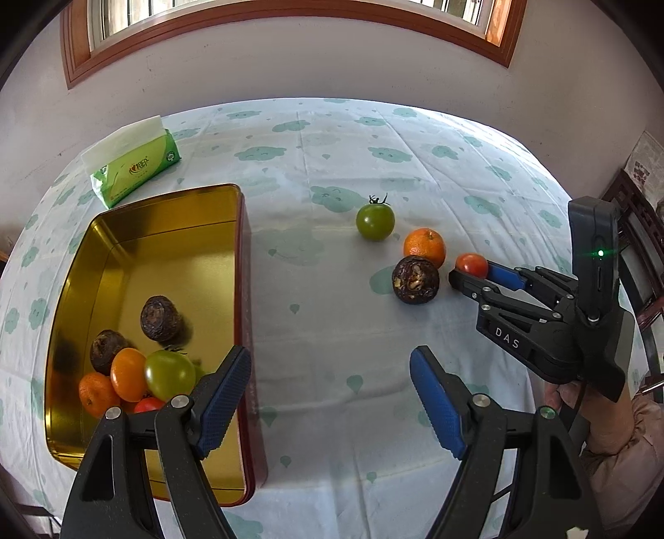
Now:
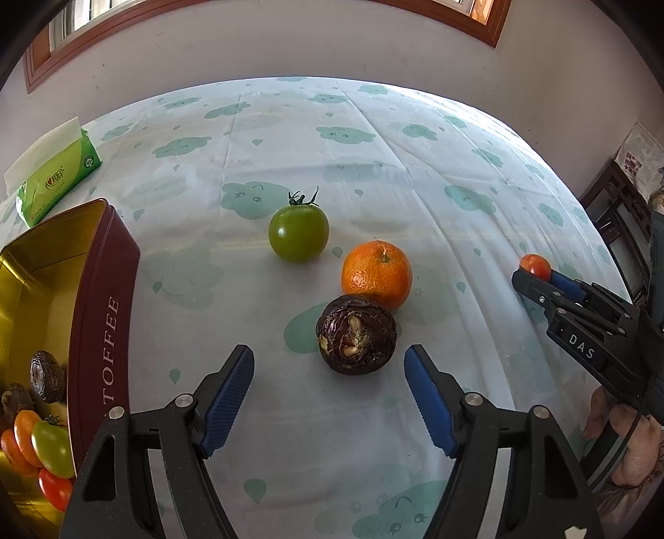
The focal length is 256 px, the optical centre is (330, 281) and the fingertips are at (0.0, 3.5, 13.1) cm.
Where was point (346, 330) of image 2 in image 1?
[411, 273]
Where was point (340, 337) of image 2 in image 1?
[408, 277]
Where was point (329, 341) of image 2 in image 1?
[401, 280]
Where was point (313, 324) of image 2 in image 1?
[389, 274]
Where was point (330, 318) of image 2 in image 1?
[402, 266]
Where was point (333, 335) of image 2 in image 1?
[404, 276]
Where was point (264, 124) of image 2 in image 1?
[327, 141]
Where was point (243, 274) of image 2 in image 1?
[338, 246]
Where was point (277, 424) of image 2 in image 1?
[368, 337]
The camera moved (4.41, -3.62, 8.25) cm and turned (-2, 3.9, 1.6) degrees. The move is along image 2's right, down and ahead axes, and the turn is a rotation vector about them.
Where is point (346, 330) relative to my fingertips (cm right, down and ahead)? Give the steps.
Match in image 1: (411, 273)
Lens distortion: small
Corrected for the turn = (411, 273) rotated by (2, -3.9, -1.6) degrees = (392, 262)
Shift in y = 262 - 330 = -68 px
Pixels from centre = 262 - 281 = -19 px
Depth = (focal length * move down - pixels from centre * move ahead) / shift = (256 * (-3.62) - (-19) * 8.25) / (-68) = (-926.72 - (-156.75)) / (-68) = -769.97 / (-68) = 11.3 cm
Right of the camera = (x - centre x) * depth / focal length = (346 - 330) * 11.3 / 256 = 0.7 cm
Down from the camera = (y - centre y) * depth / focal length = (330 - 281) * 11.3 / 256 = 2.2 cm
From the fingertips = (right, down, depth) - fingertips = (0.7, 2.2, 11.3) - (0.0, 3.5, 13.1) = (0.7, -1.3, -1.8) cm
Between the fingers? maybe
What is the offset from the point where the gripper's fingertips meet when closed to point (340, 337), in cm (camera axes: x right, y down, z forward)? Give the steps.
Match in image 1: (408, 277)
Lens distortion: small
Corrected for the turn = (408, 277) rotated by (2, -3.9, -1.6) degrees = (389, 266)
Shift in y = 266 - 337 = -71 px
Pixels from centre = 266 - 281 = -15 px
Depth = (focal length * move down - pixels from centre * move ahead) / shift = (256 * (-3.62) - (-15) * 8.25) / (-71) = (-926.72 - (-123.75)) / (-71) = -802.97 / (-71) = 11.3 cm
Right of the camera = (x - centre x) * depth / focal length = (340 - 330) * 11.3 / 256 = 0.4 cm
Down from the camera = (y - centre y) * depth / focal length = (337 - 281) * 11.3 / 256 = 2.5 cm
From the fingertips = (right, down, depth) - fingertips = (0.4, 2.5, 11.3) - (0.0, 3.5, 13.1) = (0.4, -1.0, -1.8) cm
Between the fingers? maybe
